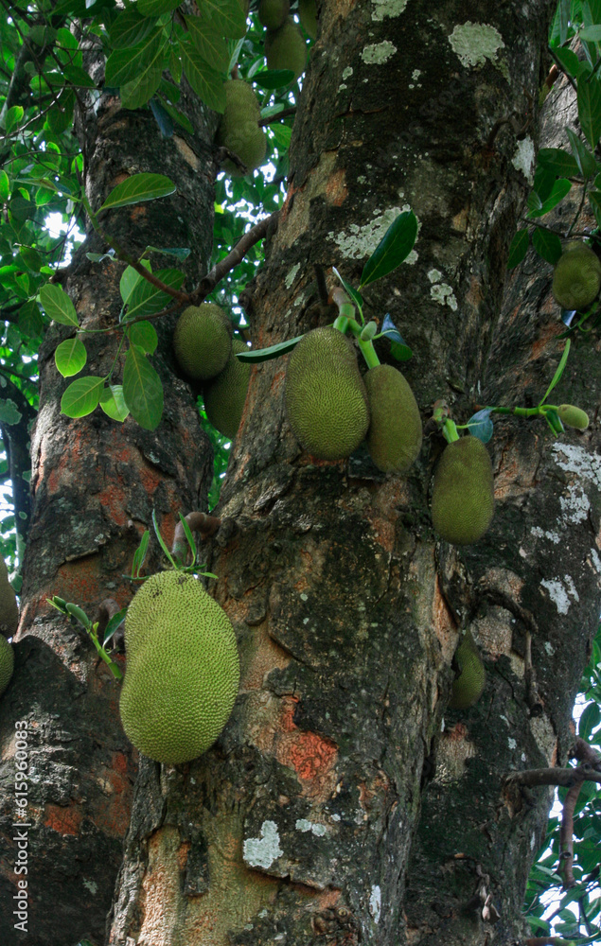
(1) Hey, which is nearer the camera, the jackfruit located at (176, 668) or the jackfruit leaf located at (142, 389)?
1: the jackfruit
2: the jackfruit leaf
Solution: 1
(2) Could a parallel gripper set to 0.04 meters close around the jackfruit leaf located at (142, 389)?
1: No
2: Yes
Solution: 1
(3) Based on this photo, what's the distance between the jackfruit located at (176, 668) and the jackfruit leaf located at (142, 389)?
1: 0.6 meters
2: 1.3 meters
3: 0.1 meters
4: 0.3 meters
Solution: 1
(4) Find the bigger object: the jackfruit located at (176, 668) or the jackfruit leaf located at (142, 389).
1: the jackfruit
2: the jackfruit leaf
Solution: 1
